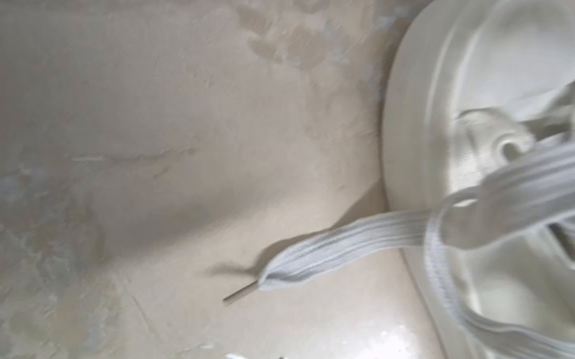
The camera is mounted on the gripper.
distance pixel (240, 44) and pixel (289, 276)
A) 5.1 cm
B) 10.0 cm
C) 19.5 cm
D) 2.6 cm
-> B) 10.0 cm
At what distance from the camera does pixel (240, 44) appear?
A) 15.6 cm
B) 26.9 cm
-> A) 15.6 cm
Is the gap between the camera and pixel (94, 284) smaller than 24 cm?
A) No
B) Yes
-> B) Yes
